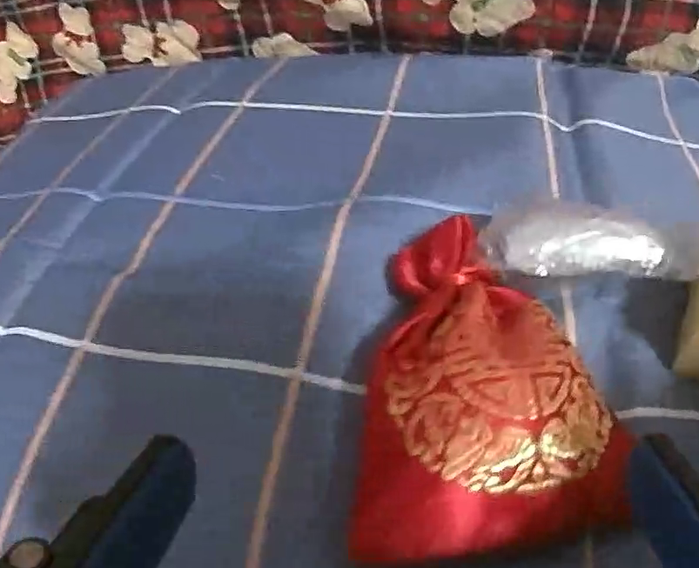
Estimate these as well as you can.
[request] What distance separates the surface at (x=510, y=56) from the camera? I need it in cm. Format: JSON
[reply] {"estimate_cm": 32.6}
[request] Which one's further back, the surface at (x=581, y=106) or the blue cloth near (x=163, y=304)? Format: JSON
[reply] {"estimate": "surface at (x=581, y=106)"}
[request] I need the depth offset of the surface at (x=367, y=291) relative to the surface at (x=137, y=422), please. I need it in cm. Format: JSON
[reply] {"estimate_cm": 3.2}
[request] How far is the surface at (x=448, y=130) from where the picture was taken? I need it in cm. Format: JSON
[reply] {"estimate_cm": 26.8}
[request] From where the camera sits, does the surface at (x=165, y=528) lie nearer than the surface at (x=204, y=509)? Format: JSON
[reply] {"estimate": true}
[request] How far off is the blue cloth near (x=163, y=304) from the surface at (x=137, y=422)? I need it in cm. Format: JSON
[reply] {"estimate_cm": 5.2}
[request] How far would I have to move to get from the surface at (x=581, y=106) to the surface at (x=448, y=130) in a straight line? I need it in cm. Format: JSON
[reply] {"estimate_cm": 8.8}
